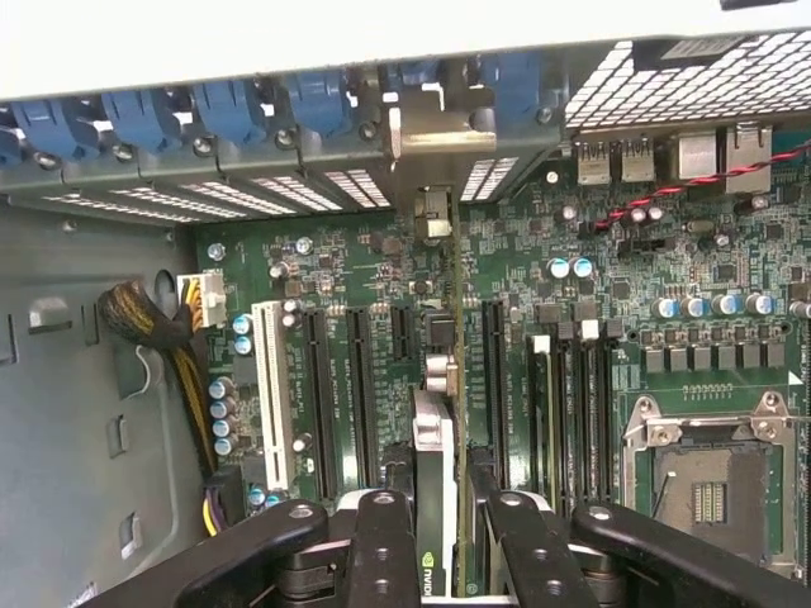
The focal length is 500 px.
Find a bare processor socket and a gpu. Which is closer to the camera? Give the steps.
Bare processor socket: pixel (710, 488), depth ≈ 22.5 cm
Gpu: pixel (435, 443), depth ≈ 13.7 cm
Depths: 13.7 < 22.5
Answer: gpu
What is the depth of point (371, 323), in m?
0.230
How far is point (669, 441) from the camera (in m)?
0.221
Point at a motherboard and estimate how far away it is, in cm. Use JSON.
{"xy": [632, 304], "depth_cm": 22.2}
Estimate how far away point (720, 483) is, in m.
0.225
